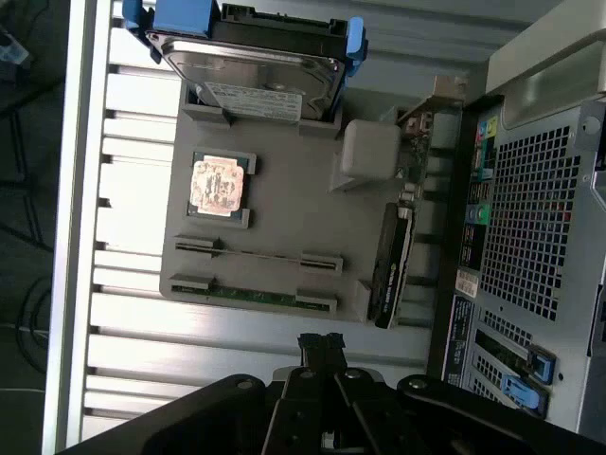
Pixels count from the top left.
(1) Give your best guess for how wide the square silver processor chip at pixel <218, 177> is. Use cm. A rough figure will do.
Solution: ~4 cm
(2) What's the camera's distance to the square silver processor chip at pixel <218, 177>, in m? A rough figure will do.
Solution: ~0.32 m
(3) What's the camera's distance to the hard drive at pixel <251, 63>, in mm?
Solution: ~190 mm
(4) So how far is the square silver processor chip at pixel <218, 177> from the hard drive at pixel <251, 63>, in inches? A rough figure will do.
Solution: ~6 in
